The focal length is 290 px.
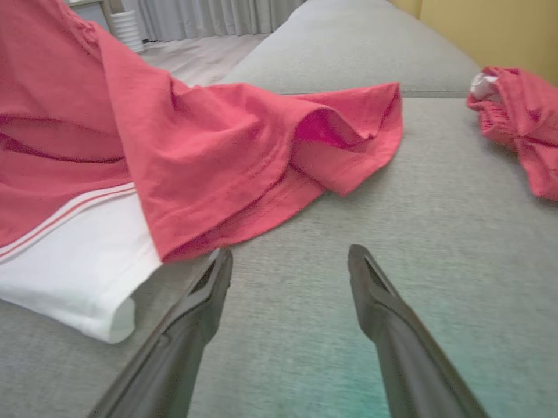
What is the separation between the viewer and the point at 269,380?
113mm

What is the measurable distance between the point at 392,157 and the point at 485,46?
60.3 centimetres

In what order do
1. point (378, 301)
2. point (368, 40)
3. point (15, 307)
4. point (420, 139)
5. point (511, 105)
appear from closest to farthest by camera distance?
point (378, 301) < point (15, 307) < point (511, 105) < point (420, 139) < point (368, 40)

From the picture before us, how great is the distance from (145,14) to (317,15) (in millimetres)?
3218

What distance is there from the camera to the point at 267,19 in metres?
3.218

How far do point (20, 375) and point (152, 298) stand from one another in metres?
0.067

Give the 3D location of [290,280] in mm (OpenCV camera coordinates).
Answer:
(6, 37, 145)

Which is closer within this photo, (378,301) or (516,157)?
(378,301)

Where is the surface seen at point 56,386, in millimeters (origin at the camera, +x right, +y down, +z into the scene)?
(-100, 79, 120)

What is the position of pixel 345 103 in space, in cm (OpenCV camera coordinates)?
(5.8, -9.1, 25.4)

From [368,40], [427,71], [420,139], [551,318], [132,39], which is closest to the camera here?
[551,318]

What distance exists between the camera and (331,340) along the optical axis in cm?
12.1

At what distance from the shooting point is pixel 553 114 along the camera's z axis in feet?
0.585

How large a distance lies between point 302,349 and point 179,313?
66 mm

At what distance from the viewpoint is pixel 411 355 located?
62 millimetres

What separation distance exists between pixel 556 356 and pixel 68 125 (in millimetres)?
330

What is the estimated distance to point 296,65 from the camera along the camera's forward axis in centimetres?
58.1

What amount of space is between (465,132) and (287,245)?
20.3cm

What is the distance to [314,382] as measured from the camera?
0.362 ft

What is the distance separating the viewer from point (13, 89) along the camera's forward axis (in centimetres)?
22.2

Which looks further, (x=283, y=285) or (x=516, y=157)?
(x=516, y=157)

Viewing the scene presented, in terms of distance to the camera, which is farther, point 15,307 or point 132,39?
point 132,39

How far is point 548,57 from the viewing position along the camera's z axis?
1.399ft
